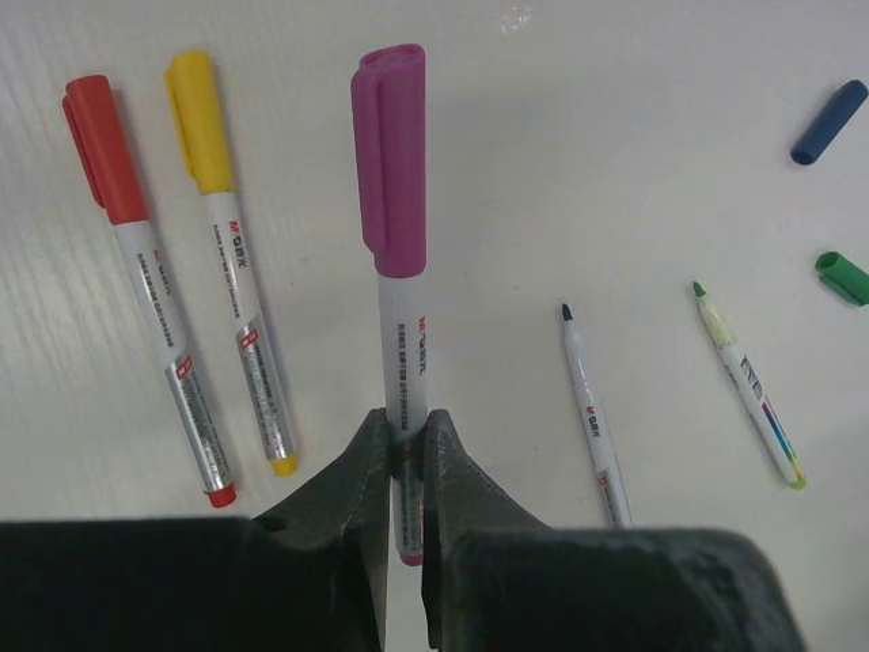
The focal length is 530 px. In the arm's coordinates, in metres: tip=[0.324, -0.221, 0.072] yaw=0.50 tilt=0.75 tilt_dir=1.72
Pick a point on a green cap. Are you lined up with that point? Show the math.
Green cap: pixel (843, 277)
Going straight down, the gripper lands at: (374, 377)
Error right in the picture ~ 0.234 m
Error up in the picture ~ 0.036 m
Picture right, in the arm's axes = (cos(yaw), sin(yaw)) = (cos(0.50), sin(0.50)) = (0.878, 0.479)
Picture up, in the arm's axes = (-sin(yaw), cos(yaw)) = (-0.479, 0.878)
Move = error right * picture right + error up * picture up = 0.234 * (0.878, 0.479) + 0.036 * (-0.479, 0.878) = (0.188, 0.144) m
Target = tip + move = (0.324, -0.221) + (0.188, 0.144) = (0.512, -0.077) m
Distance to move = sqrt(0.188**2 + 0.144**2) = 0.237 m
Lined up (within 0.02 m)? 0.237 >= 0.02, so no
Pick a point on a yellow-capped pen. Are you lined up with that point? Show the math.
Yellow-capped pen: pixel (192, 87)
Going straight down, the gripper lands at: (374, 377)
Error right in the picture ~ -0.057 m
Error up in the picture ~ 0.096 m
Picture right, in the arm's axes = (cos(yaw), sin(yaw)) = (cos(0.50), sin(0.50)) = (0.878, 0.479)
Picture up, in the arm's axes = (-sin(yaw), cos(yaw)) = (-0.479, 0.878)
Move = error right * picture right + error up * picture up = -0.057 * (0.878, 0.479) + 0.096 * (-0.479, 0.878) = (-0.096, 0.057) m
Target = tip + move = (0.324, -0.221) + (-0.096, 0.057) = (0.228, -0.164) m
Distance to move = sqrt((-0.096)**2 + 0.057**2) = 0.112 m
Lined up (within 0.02 m)? 0.112 >= 0.02, so no
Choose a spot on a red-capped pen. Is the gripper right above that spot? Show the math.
Red-capped pen: pixel (88, 102)
Going straight down, the gripper lands at: (374, 377)
Error right in the picture ~ -0.084 m
Error up in the picture ~ 0.089 m
Picture right, in the arm's axes = (cos(yaw), sin(yaw)) = (cos(0.50), sin(0.50)) = (0.878, 0.479)
Picture up, in the arm's axes = (-sin(yaw), cos(yaw)) = (-0.479, 0.878)
Move = error right * picture right + error up * picture up = -0.084 * (0.878, 0.479) + 0.089 * (-0.479, 0.878) = (-0.116, 0.038) m
Target = tip + move = (0.324, -0.221) + (-0.116, 0.038) = (0.208, -0.183) m
Distance to move = sqrt((-0.116)**2 + 0.038**2) = 0.122 m
Lined up (within 0.02 m)? 0.122 >= 0.02, so no
